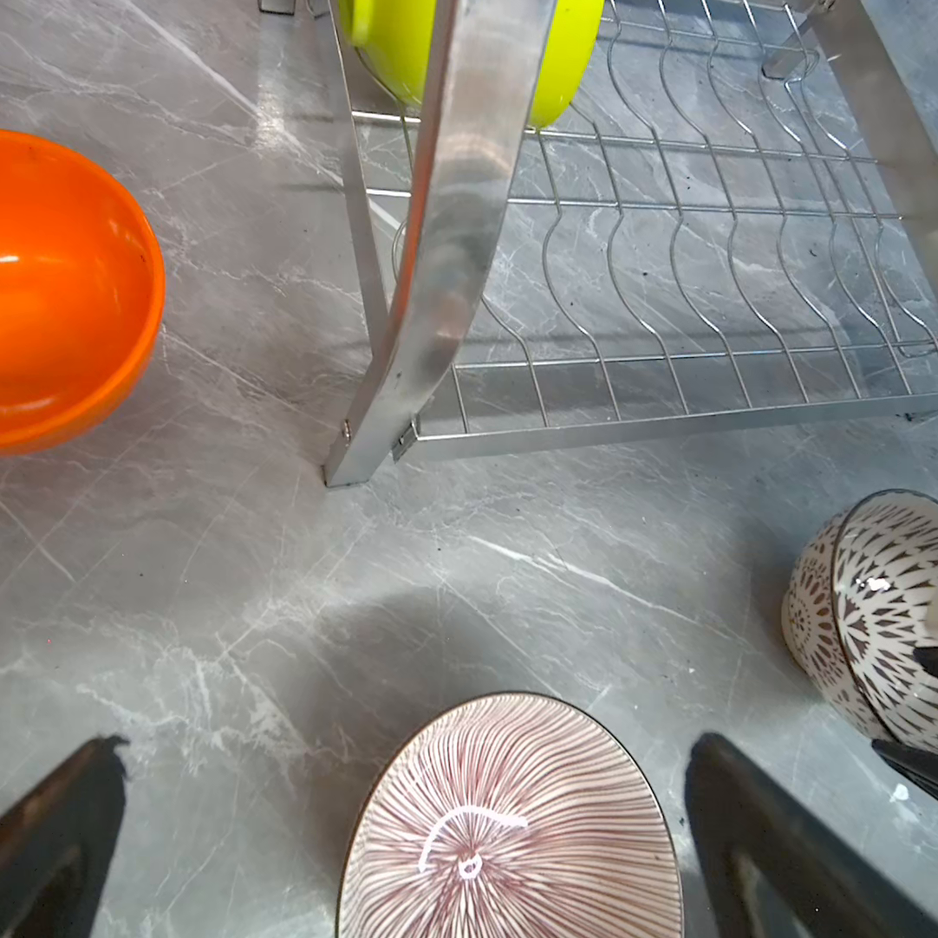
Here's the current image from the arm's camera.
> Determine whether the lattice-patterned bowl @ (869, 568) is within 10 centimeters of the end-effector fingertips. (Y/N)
N.
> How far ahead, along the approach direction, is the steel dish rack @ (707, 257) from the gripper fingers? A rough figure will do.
Roughly 31 centimeters.
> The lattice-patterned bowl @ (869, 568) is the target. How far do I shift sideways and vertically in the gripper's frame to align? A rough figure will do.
Right 23 centimeters, then down 10 centimeters.
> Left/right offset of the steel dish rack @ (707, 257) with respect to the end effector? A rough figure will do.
Right 19 centimeters.
